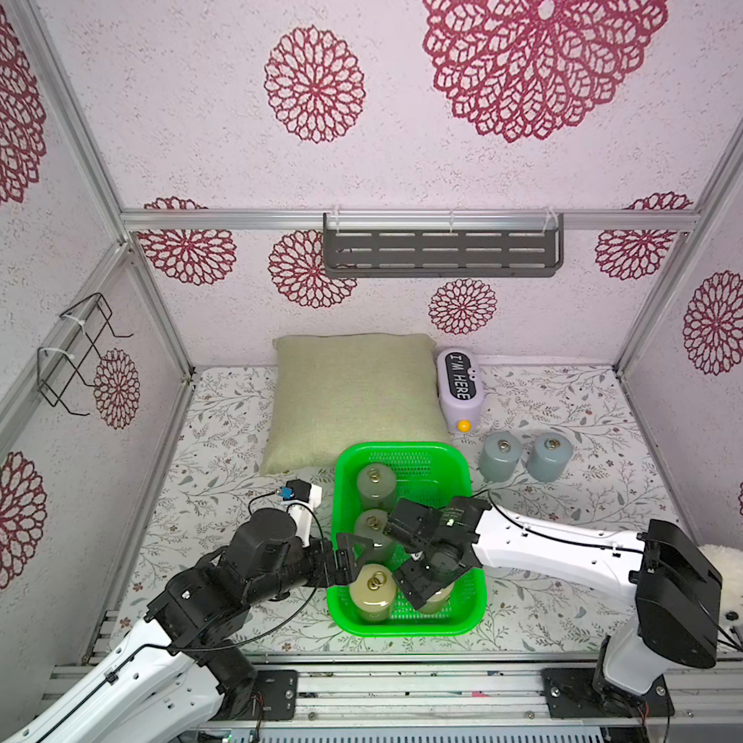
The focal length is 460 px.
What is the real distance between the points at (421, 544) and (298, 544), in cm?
17.4
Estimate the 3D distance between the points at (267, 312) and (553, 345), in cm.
75.9
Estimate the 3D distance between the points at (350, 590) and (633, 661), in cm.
42.5
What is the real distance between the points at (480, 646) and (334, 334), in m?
0.787
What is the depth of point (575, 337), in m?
1.228
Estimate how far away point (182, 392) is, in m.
1.253
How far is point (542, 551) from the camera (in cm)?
51.8
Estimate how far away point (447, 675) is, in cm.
78.7
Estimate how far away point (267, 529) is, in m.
0.533
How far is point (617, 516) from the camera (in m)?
0.968
